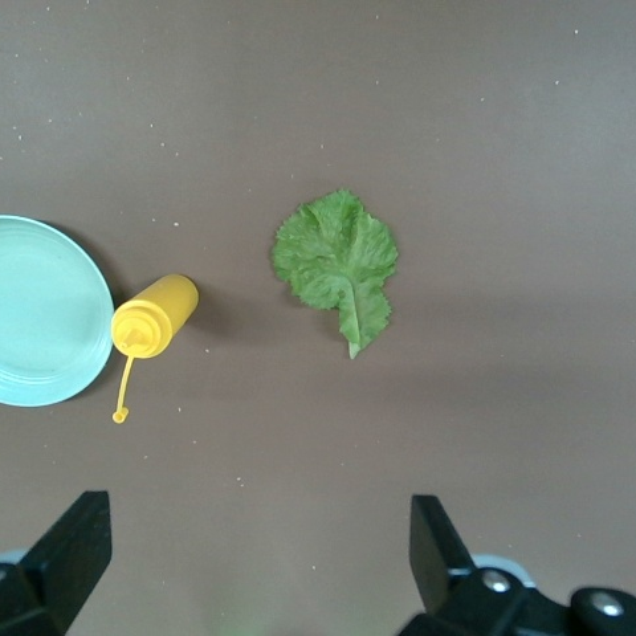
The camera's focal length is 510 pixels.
Q1. If I push the yellow squeeze bottle @ <143, 325> from its left side, will it move toward the centre or away from the centre of the photo?
A1. Toward the centre.

Q2. Sliding the yellow squeeze bottle @ <143, 325> straight sideways out of the frame, which way is the longer trip, right or left?
A2. Right.

Q3. If the gripper pushed the green lettuce leaf sideways away from itself, which way would the green lettuce leaf slide, right or left, from the camera's view?
A3. Right.

